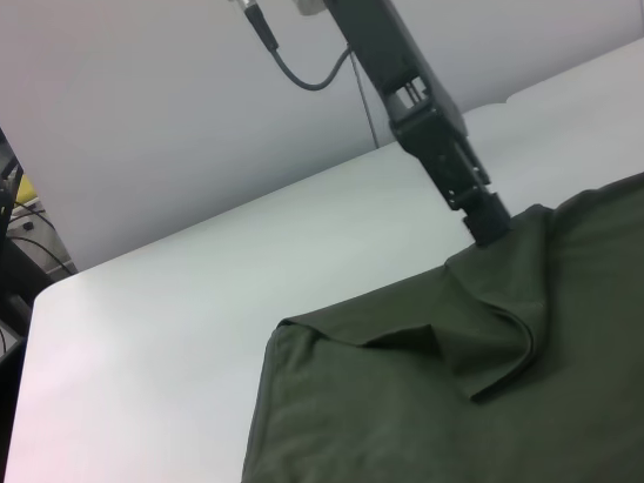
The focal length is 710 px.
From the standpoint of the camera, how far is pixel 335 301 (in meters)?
0.564

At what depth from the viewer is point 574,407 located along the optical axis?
0.379 m

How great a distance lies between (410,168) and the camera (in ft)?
2.507

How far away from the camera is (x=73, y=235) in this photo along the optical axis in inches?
32.28

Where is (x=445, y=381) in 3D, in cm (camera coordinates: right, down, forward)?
(7.5, 8.5, 43.0)

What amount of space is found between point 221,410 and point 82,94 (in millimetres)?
422

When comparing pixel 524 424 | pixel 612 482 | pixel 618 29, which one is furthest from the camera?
pixel 618 29

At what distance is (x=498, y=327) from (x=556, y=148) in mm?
296

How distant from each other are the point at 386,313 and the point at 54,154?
17.73 inches

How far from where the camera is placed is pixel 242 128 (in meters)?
0.831

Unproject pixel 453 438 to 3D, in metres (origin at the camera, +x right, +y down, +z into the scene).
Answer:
(0.071, 0.107, 0.385)

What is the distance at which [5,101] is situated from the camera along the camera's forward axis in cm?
74.0

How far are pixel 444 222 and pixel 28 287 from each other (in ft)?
4.237

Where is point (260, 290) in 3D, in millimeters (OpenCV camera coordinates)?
(-54, 43, 624)

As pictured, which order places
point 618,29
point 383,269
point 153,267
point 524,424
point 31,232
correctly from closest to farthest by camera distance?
point 524,424, point 383,269, point 153,267, point 618,29, point 31,232

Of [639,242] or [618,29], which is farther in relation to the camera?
[618,29]

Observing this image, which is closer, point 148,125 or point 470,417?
point 470,417

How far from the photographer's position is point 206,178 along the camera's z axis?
834 mm

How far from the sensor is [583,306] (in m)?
0.451

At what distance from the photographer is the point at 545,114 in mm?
780

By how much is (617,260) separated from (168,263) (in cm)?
44.4

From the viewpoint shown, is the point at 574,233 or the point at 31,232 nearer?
the point at 574,233

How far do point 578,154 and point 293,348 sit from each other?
33.7cm
